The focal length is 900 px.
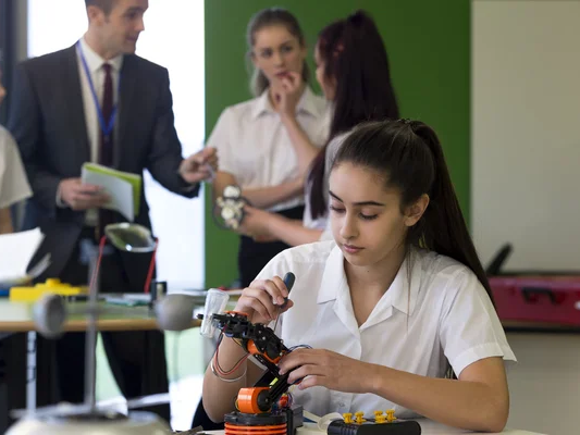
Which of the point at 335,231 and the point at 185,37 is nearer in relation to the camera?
the point at 335,231

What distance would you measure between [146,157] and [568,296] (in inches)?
88.5

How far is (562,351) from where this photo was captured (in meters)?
4.59

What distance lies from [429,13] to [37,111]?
2221mm

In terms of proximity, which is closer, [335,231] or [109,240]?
[335,231]

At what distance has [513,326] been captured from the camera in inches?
184

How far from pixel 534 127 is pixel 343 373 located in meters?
4.09

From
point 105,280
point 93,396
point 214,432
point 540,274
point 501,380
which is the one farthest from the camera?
point 540,274

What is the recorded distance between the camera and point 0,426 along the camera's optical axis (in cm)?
295

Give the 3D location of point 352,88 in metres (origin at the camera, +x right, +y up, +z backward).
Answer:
(0.29, 0.61, -4.27)

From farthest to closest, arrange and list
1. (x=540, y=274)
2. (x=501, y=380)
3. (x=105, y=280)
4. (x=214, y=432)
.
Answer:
(x=540, y=274)
(x=105, y=280)
(x=501, y=380)
(x=214, y=432)

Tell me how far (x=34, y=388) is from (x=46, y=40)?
1.96m

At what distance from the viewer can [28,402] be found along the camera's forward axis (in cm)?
311

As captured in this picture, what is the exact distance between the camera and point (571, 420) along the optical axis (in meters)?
3.93

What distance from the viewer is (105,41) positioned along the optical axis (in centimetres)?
443

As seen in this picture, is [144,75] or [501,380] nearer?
[501,380]

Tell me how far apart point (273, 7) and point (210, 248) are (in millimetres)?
1302

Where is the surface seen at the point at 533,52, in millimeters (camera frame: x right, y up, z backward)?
(1445, 978, -5341)

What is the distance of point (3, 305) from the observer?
3226 millimetres

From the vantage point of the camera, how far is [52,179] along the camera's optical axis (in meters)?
4.38

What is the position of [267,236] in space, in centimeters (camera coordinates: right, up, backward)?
(-12, -10, -457)

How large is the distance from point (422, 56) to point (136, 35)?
161 centimetres

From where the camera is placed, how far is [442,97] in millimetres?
5134
